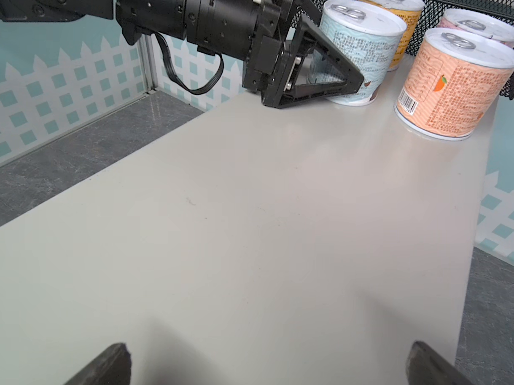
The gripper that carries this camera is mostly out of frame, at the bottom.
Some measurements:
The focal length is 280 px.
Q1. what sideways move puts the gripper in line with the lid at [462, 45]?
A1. Right by 16.8 centimetres.

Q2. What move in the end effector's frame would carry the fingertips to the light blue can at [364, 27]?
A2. Right by 8.4 centimetres / up by 10.3 centimetres / forward by 21.3 centimetres.

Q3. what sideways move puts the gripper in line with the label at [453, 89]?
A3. Right by 15.2 centimetres.

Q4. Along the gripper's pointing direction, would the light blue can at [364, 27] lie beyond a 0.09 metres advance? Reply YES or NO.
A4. YES.

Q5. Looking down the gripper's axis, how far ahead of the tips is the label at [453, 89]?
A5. 17.7 centimetres.

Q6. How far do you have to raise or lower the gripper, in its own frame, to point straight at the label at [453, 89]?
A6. Up by 6.1 centimetres.

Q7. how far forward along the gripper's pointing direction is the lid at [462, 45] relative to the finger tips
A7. 20.8 centimetres.

